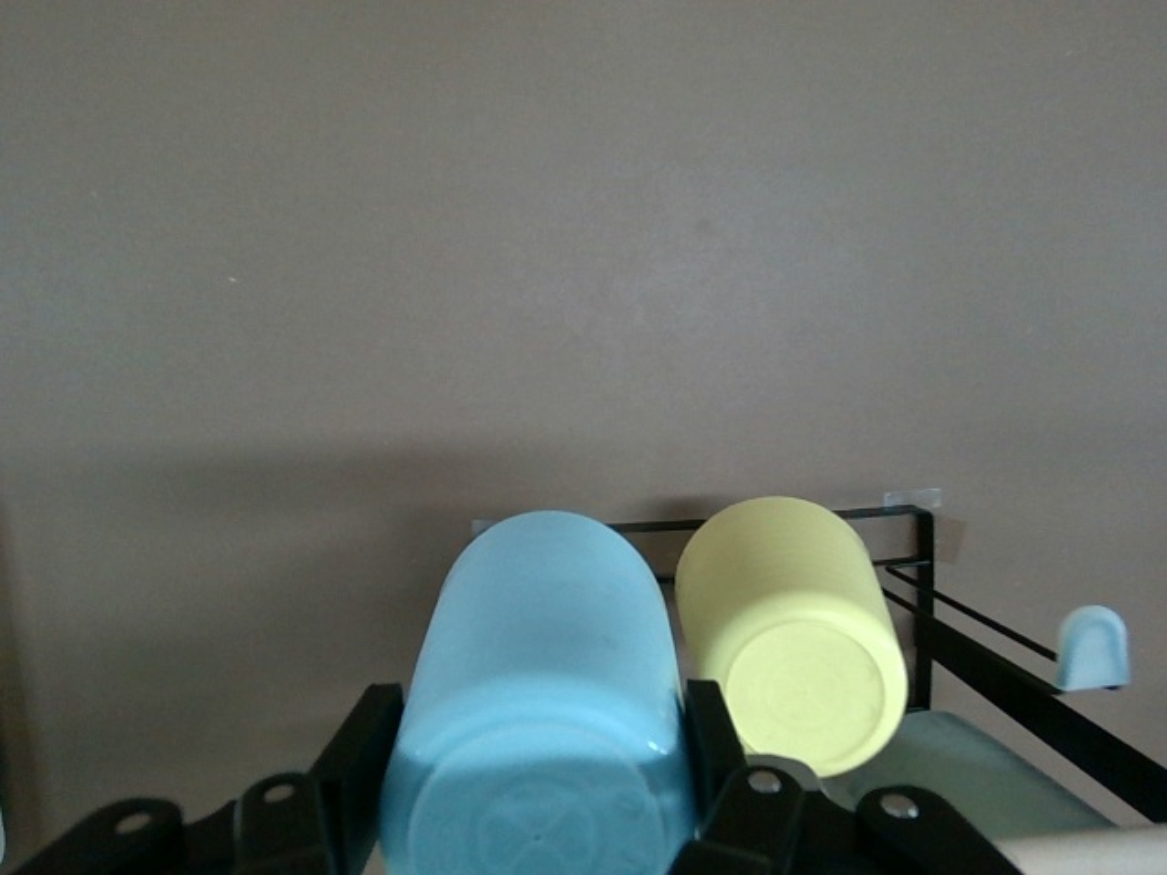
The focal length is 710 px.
Operator: Quick check: width of the yellow cup @ column 779, row 600? I need it in mm.
Robot: 60 millimeters.
Operator: Before I go further, how long is the yellow cup @ column 779, row 600? I need it in mm.
Robot: 95 millimeters.
Operator: Pick the nearer of the light blue cup @ column 537, row 764 and the yellow cup @ column 779, row 600.
Robot: The light blue cup.
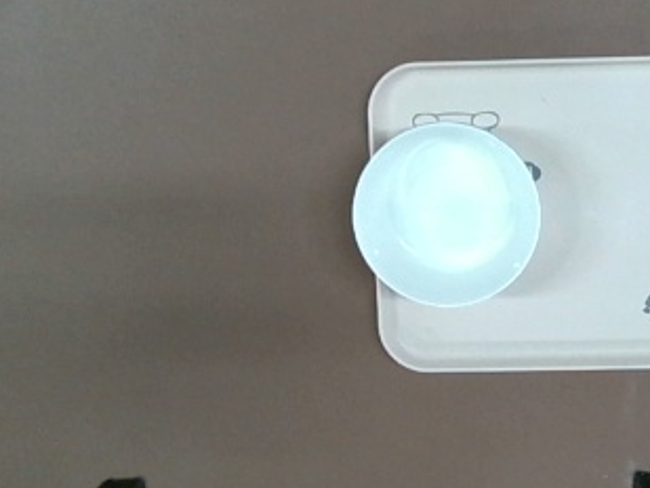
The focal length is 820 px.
Operator: Quick check: width of the white bowl? I need it in mm.
Robot: 119 millimeters.
